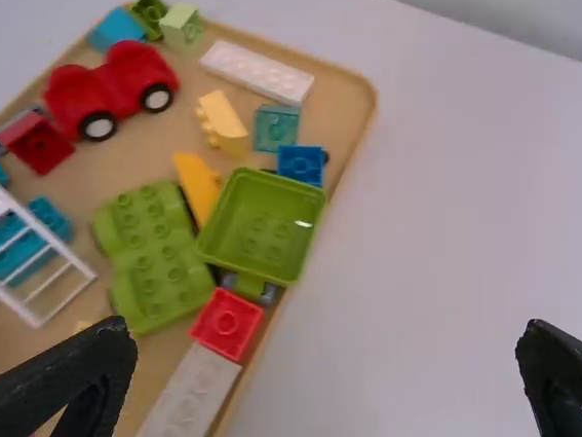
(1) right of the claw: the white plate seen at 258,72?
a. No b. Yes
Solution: a. No
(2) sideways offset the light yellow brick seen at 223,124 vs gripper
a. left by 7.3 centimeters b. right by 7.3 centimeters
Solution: a. left by 7.3 centimeters
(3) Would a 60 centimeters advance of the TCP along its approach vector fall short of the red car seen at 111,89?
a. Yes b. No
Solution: b. No
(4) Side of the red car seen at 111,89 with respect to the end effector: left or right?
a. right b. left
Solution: b. left
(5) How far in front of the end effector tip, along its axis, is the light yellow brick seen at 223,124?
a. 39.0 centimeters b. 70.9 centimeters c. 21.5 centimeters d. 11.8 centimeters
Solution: c. 21.5 centimeters
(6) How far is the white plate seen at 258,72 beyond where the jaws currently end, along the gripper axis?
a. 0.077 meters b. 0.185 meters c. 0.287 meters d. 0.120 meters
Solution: c. 0.287 meters
